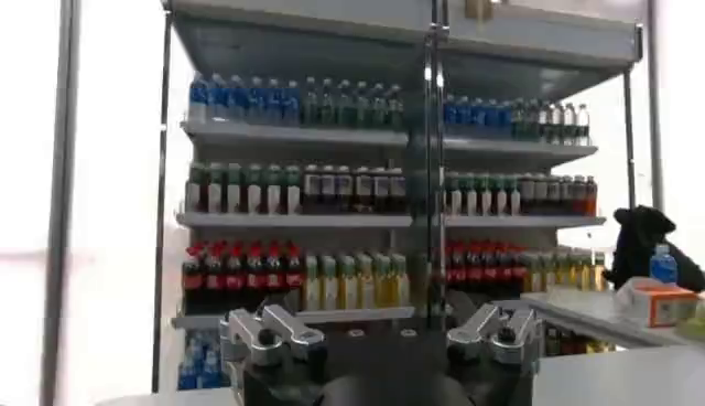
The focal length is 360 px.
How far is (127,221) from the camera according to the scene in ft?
5.890

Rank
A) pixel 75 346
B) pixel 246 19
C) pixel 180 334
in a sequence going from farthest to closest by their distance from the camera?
1. pixel 75 346
2. pixel 180 334
3. pixel 246 19

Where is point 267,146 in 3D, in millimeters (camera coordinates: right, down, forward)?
(-370, -264, 1559)

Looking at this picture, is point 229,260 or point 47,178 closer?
point 229,260

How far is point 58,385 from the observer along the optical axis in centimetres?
168.3

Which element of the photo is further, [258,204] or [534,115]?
[534,115]

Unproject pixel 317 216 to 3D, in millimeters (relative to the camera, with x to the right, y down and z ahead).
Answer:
(-137, 34, 1396)

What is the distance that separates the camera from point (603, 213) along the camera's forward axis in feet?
7.253

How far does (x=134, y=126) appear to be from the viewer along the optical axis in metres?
1.836

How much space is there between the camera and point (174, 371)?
1.332m

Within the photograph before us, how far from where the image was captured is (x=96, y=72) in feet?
5.946

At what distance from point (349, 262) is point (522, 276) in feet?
2.536

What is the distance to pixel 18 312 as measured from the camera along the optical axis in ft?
5.597

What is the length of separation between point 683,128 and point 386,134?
231.1 cm

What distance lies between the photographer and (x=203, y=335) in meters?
1.483

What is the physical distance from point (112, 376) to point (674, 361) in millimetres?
2114

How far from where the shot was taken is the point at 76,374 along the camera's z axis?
170.5 cm

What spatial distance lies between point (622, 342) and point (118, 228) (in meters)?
2.087

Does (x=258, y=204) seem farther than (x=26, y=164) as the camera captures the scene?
No

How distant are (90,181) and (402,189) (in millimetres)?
1527

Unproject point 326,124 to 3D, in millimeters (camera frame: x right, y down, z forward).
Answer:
(-113, -350, 1523)

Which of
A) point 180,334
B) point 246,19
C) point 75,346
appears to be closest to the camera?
point 246,19

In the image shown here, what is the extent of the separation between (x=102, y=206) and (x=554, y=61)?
7.451 feet
